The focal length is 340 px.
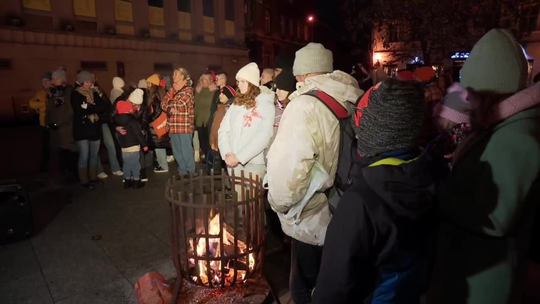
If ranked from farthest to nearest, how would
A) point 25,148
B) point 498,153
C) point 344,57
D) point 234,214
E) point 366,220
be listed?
point 344,57
point 25,148
point 234,214
point 498,153
point 366,220

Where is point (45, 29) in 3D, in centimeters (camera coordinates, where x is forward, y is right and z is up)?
(1571, -1028, 560)

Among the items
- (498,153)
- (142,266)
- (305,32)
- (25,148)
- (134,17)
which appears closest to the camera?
(498,153)

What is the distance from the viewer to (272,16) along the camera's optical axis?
31.0 meters

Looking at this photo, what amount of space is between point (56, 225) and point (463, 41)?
14087 mm

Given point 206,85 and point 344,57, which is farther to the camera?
point 344,57

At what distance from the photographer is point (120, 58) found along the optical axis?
18.4 m

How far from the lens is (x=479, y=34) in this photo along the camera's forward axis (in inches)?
521

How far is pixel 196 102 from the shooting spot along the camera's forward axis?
25.0 ft

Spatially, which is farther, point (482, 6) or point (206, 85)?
point (482, 6)

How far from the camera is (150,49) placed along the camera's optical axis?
19.9m

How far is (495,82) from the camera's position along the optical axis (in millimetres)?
1703

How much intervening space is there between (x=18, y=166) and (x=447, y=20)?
14.0m

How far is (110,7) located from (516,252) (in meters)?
20.3

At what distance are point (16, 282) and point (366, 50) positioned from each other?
3418cm

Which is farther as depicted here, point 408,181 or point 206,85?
point 206,85

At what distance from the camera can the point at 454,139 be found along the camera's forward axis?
115 inches

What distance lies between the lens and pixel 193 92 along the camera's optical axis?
7.00m

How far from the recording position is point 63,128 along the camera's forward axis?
247 inches

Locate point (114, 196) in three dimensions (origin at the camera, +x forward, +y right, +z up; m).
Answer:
(5.86, -2.67, -0.75)

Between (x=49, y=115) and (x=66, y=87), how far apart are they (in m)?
0.60

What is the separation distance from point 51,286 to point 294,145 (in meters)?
2.78

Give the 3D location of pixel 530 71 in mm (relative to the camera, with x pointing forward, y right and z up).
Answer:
(21469, 16293, 5035)
